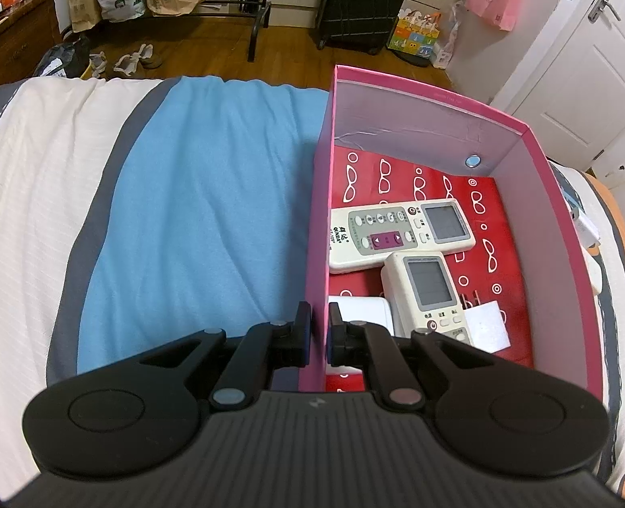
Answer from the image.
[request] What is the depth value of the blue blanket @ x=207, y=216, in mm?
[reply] Approximately 237 mm
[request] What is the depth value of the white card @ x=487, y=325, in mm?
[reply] Approximately 202 mm
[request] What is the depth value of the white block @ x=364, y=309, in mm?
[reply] Approximately 195 mm
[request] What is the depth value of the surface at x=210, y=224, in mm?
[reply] Approximately 234 mm
